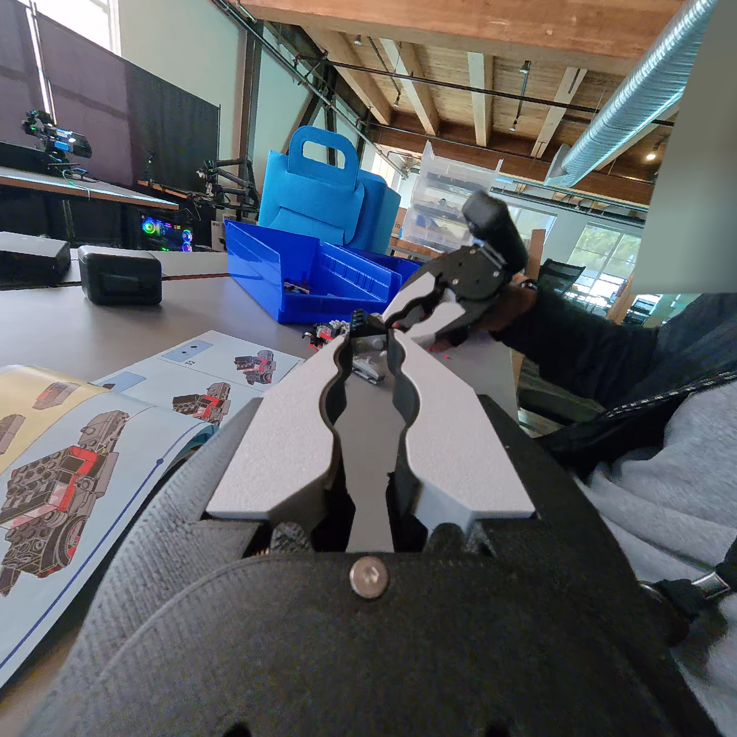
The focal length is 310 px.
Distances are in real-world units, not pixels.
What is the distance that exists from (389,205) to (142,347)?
2.346 ft

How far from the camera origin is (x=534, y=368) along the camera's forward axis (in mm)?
2888

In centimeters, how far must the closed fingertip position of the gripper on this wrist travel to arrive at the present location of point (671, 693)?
13.2

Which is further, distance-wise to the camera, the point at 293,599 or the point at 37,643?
the point at 37,643

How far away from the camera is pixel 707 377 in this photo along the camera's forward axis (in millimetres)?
227

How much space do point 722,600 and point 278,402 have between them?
0.872 ft

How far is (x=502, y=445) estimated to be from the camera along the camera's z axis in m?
0.08

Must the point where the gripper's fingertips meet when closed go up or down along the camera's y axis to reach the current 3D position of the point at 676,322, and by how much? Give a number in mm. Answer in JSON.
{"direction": "up", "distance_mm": 35}

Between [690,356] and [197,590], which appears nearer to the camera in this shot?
[197,590]

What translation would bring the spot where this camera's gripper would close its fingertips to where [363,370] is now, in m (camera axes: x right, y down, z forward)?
(-0.007, 0.019, 0.228)

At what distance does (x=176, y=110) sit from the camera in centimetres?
359.8

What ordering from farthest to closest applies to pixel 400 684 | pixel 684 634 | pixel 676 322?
pixel 676 322, pixel 684 634, pixel 400 684

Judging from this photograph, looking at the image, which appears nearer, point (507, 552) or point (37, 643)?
point (507, 552)

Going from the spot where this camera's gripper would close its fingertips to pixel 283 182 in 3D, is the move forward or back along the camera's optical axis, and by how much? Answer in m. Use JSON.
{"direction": "forward", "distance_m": 0.624}

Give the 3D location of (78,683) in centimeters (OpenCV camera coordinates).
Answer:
(-4.0, 4.4, 4.3)

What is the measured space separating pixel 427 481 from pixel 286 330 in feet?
1.39

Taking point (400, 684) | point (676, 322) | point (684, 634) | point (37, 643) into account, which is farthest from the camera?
point (676, 322)

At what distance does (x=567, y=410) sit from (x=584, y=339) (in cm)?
22.6

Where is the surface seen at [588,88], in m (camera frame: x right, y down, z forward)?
(2.813, -3.573, 3.951)

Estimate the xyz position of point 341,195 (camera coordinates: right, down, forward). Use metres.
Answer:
(-0.064, -0.416, 0.742)

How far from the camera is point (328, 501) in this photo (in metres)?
0.07

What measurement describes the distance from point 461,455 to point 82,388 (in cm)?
22.7

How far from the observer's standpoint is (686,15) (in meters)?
1.84

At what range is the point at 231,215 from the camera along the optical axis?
4395 millimetres

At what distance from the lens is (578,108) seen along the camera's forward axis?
388.8 cm

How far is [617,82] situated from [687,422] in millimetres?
5560

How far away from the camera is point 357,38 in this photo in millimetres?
4564
